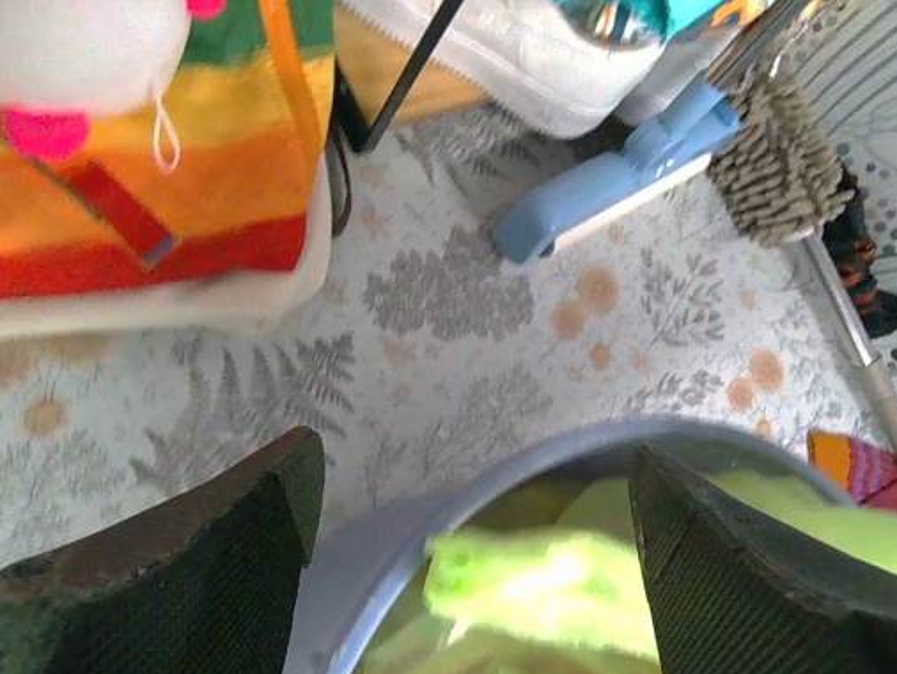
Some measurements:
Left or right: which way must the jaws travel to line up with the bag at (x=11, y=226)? Hmm, left.
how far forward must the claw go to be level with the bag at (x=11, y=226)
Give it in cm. Around 19.0 cm forward.
